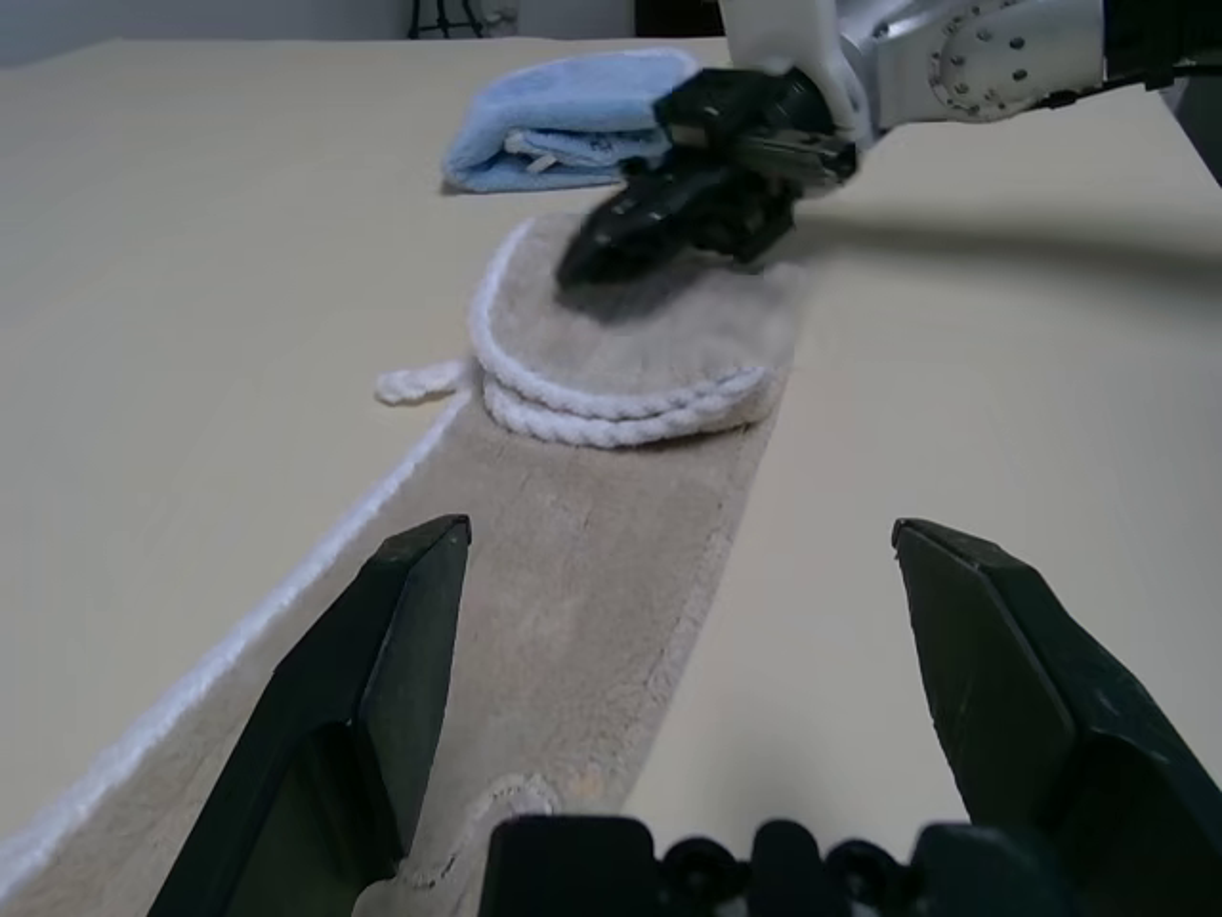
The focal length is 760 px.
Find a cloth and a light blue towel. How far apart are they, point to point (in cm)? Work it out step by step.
Cloth: pixel (673, 354), depth ≈ 29.4 cm
Light blue towel: pixel (554, 125), depth ≈ 45.9 cm
Offset across the image ≈ 17.6 cm
Depth offset = 45.9 − 29.4 = 16.5 cm
Distance = √(offset across the image² + depth offset²) = √(17.6² + 16.5²) = 24.1 cm
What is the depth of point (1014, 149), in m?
0.473
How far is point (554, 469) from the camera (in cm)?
26.2
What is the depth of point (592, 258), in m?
0.307
